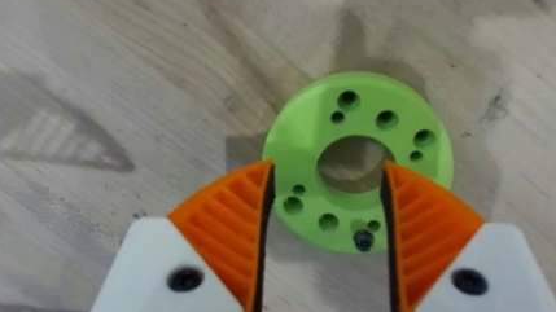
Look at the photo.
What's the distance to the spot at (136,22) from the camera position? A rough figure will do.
Around 23 cm.
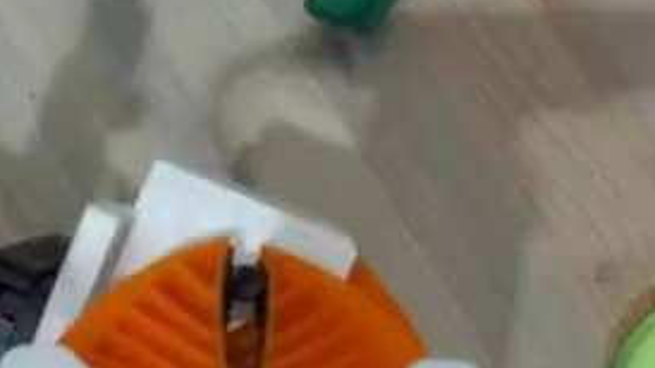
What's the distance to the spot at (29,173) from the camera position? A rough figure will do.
Around 38 cm.
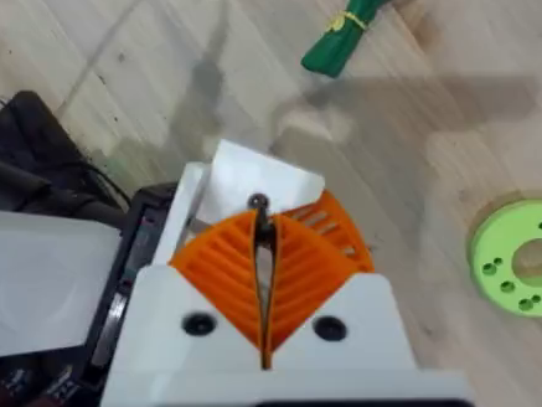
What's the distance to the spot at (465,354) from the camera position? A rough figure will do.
Around 39 cm.
